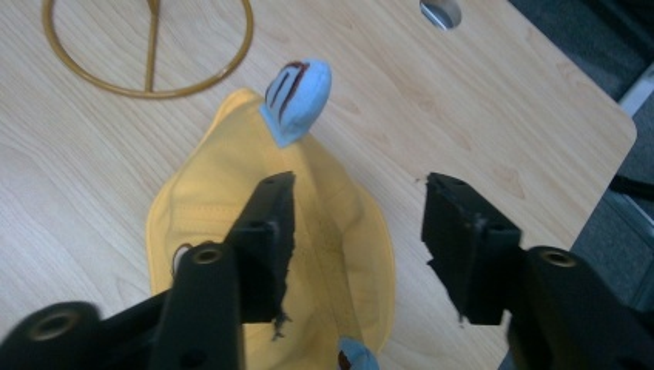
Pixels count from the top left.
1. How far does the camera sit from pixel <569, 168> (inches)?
13.0 in.
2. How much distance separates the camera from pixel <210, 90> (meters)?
0.276 m.
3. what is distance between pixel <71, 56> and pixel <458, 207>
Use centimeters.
31.0 cm.
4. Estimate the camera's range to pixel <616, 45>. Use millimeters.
1311 mm.
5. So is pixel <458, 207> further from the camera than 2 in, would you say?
Yep.
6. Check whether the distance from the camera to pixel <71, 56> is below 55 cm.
Yep.
